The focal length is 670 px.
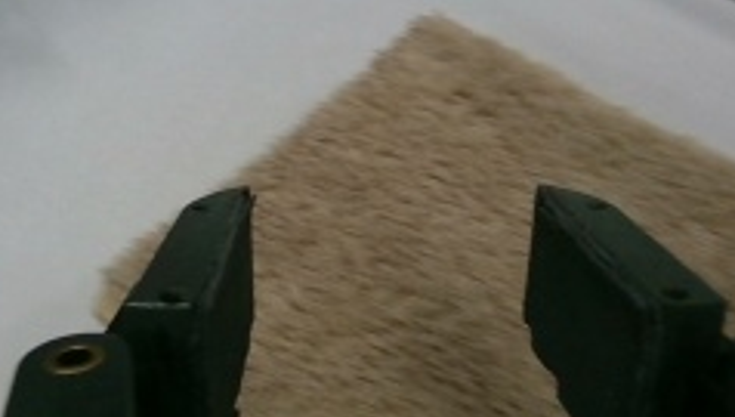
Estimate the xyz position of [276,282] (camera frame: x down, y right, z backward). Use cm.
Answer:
(1.7, -2.1, -15.2)

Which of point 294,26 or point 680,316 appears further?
point 294,26

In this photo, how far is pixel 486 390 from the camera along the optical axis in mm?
134

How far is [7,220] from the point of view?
0.194 metres

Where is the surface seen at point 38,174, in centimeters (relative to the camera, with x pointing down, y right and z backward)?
(-1.1, -10.2, -20.3)

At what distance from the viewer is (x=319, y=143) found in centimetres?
17.4

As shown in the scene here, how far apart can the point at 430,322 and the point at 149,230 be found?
0.088 m

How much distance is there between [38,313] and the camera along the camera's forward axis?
0.175 metres

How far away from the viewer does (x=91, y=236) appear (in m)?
0.187

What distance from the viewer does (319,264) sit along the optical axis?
0.505 feet

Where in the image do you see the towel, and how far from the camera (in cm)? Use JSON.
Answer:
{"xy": [486, 118], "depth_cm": 17.3}

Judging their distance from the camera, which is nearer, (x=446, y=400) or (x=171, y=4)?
(x=446, y=400)

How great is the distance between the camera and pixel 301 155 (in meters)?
0.173

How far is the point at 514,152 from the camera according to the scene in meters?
0.166

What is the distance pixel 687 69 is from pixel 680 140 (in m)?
0.047

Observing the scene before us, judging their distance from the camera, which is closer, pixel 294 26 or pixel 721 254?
pixel 721 254

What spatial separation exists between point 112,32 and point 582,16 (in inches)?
6.34

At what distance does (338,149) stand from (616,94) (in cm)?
8.3
